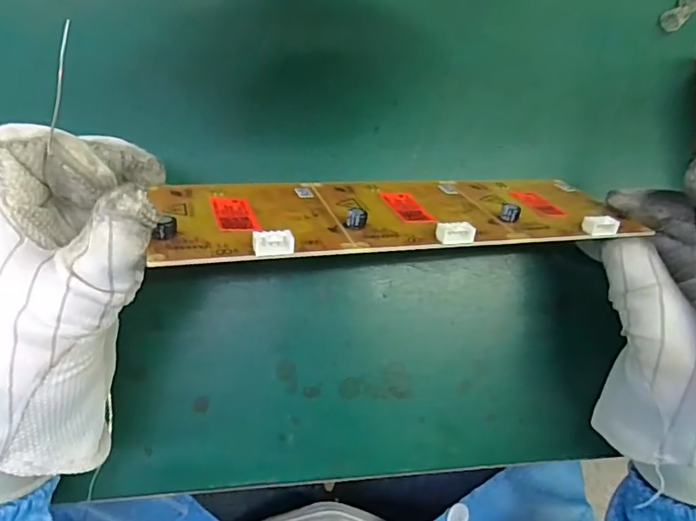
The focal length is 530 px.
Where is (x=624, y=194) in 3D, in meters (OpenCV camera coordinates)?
(0.130, -0.031, 0.248)

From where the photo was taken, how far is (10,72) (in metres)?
0.266

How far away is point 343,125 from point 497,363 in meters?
0.152

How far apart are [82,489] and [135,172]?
149 mm

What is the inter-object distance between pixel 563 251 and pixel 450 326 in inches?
2.90

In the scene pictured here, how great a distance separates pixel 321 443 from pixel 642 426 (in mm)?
150

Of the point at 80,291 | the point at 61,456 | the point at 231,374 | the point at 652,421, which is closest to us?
the point at 80,291

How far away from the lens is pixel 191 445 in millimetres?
261

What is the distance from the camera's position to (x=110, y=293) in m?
0.178

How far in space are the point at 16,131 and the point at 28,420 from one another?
0.103 metres

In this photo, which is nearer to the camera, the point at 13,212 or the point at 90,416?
the point at 13,212

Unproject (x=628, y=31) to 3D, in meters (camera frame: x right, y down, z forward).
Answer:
(0.161, -0.131, 0.302)

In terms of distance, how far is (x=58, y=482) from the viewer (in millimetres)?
232

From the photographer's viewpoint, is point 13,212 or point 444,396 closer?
point 13,212

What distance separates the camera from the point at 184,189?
22.0 centimetres

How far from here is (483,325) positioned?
28.1 centimetres

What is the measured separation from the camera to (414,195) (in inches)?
9.50

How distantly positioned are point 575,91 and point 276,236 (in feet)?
0.684

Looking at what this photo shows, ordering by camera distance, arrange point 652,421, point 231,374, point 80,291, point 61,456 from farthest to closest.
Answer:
point 231,374, point 652,421, point 61,456, point 80,291

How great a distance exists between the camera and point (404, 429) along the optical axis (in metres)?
0.274

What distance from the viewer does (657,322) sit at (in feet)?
0.730

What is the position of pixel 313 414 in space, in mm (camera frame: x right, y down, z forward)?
(-17, 78, 267)

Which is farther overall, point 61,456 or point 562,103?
point 562,103
